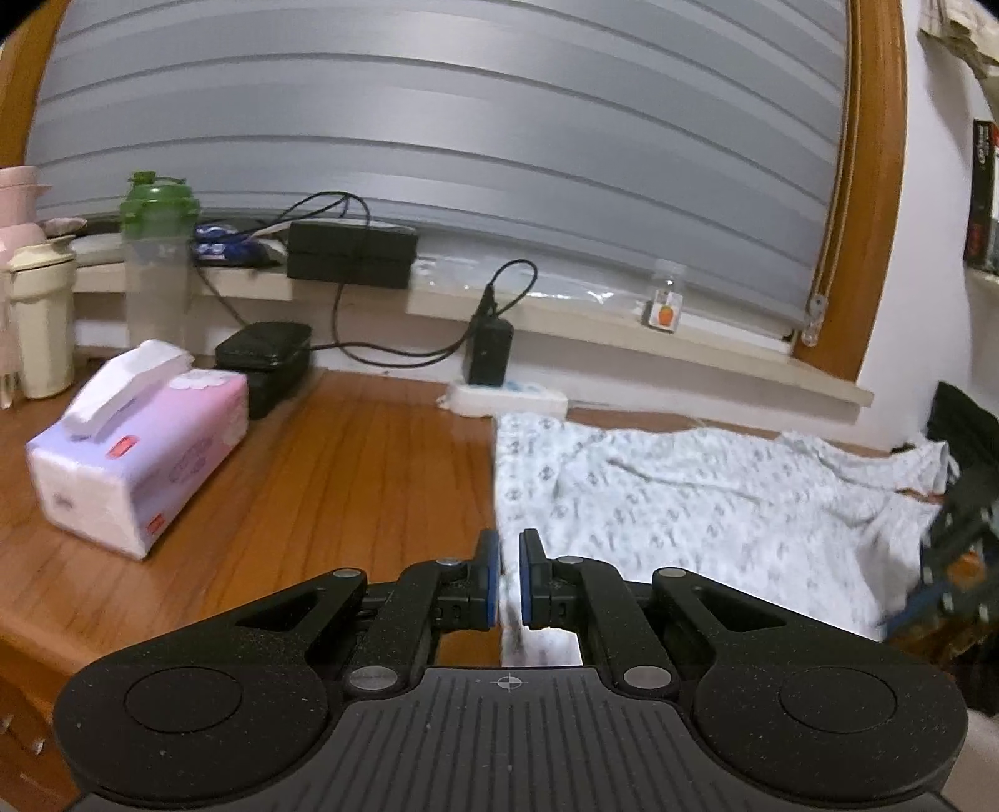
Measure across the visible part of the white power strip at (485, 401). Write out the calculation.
Physical span ≈ 14.0 cm
Opposite edges: (439, 398), (568, 407)
Span in pixels = √((568 - 439)² + (407 - 398)²) = 129 px
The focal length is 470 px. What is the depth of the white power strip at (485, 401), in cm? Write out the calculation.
Depth = focal length · physical span / span in pixels = 470 · 14.0 / 129 = 51.0 cm
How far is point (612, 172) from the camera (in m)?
0.55
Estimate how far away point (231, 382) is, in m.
0.30
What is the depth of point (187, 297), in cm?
40.3
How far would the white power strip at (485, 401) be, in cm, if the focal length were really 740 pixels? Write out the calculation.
Depth = focal length · physical span / span in pixels = 740 · 14.0 / 129 = 80.3 cm
